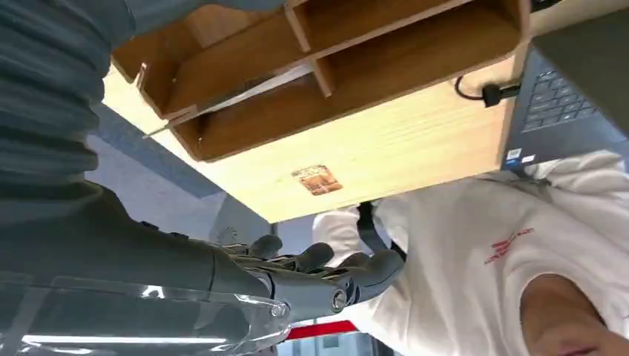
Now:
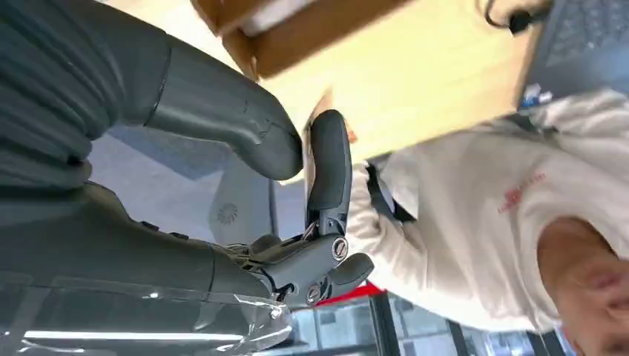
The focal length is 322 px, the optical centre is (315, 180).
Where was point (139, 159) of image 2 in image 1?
[147, 175]
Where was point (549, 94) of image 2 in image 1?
[532, 156]
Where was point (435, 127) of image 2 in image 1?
[419, 179]
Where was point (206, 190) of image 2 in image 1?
[211, 209]
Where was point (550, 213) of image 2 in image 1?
[537, 269]
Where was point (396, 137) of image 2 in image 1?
[380, 186]
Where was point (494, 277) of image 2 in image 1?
[476, 331]
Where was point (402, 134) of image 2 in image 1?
[386, 184]
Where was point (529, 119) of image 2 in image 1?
[523, 169]
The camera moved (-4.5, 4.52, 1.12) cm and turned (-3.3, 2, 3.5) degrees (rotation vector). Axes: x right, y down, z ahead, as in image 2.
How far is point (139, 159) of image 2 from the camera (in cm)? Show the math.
Same point in image 1: (147, 175)
Lens distortion: small
With the camera's turn undone = (147, 175) rotated by (3.3, -2, -3.5) degrees = (132, 167)
Parallax in y = 167 − 159 = 8 px, too small to triangulate
Estimated depth ≈ 178.9 cm
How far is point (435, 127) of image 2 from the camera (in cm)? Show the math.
Same point in image 1: (419, 179)
Lens distortion: small
With the camera's turn undone = (419, 179) rotated by (3.3, -2, -3.5) degrees = (406, 155)
Parallax in x = 406 − 435 = -29 px
Pixels from centre = 406 − 315 = 91 px
Depth = (focal length × move right − pixels from centre × move ahead) / parallax = (322 × (-4.5) − 91 × 1.12) / (-29) = (-1449 − 101.92) / (-29) = -1550.92 / (-29) = 53.5 cm
